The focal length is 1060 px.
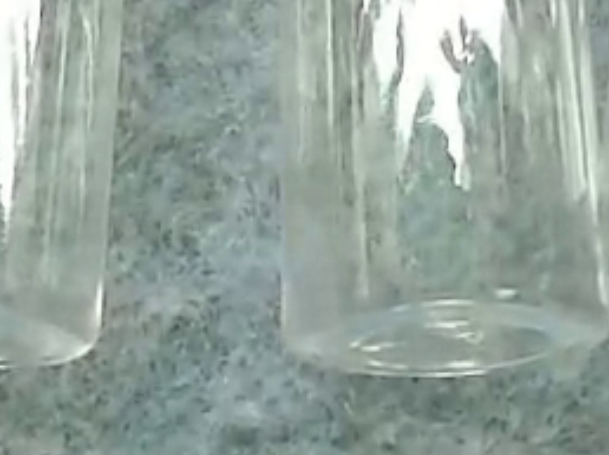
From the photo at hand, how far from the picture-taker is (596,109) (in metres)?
0.168

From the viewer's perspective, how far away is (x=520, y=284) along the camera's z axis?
135mm

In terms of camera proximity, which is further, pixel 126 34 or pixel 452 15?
pixel 126 34

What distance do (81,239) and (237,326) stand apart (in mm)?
29

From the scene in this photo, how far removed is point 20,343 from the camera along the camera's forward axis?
5.56 inches

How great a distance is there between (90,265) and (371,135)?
4.1cm

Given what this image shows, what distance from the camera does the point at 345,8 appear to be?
0.458ft

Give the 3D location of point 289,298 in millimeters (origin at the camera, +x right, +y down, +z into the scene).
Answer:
(-2, 10, 144)

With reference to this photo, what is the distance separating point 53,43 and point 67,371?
0.154ft

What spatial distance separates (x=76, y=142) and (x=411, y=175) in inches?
1.86

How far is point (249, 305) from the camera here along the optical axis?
159 mm

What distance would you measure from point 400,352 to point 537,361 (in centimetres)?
2.5

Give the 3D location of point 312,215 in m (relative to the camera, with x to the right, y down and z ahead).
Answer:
(0.001, -0.001, 0.137)

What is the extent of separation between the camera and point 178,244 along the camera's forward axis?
16.2cm

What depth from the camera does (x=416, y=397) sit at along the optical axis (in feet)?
0.503

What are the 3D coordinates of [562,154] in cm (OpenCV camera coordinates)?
(3.5, -1.0, 14.7)

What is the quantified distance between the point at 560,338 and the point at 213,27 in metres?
0.074

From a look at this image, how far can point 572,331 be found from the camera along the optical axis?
0.150 metres

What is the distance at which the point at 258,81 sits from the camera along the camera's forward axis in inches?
6.77

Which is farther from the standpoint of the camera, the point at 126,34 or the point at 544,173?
the point at 126,34
